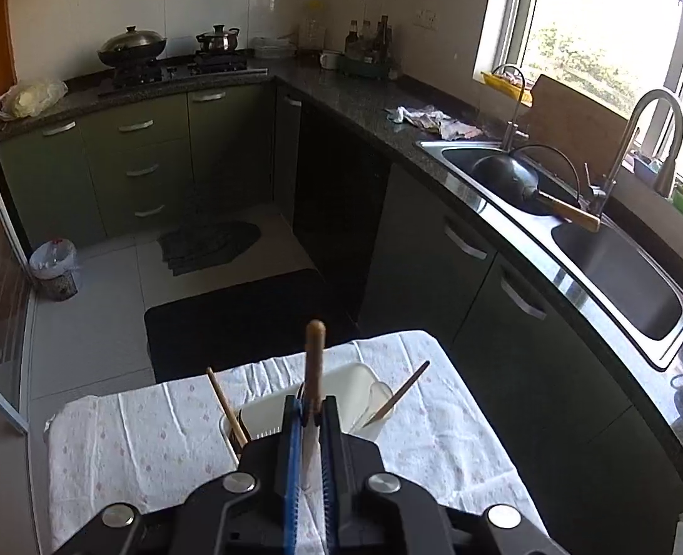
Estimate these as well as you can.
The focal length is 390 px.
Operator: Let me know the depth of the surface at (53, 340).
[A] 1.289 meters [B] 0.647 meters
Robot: [A] 1.289 meters
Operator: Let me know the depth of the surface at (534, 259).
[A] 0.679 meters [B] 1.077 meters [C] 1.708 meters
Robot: [A] 0.679 meters
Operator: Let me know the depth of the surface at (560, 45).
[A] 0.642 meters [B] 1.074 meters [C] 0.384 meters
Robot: [B] 1.074 meters
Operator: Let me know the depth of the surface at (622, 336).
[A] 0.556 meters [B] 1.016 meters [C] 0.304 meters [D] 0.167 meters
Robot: [A] 0.556 meters
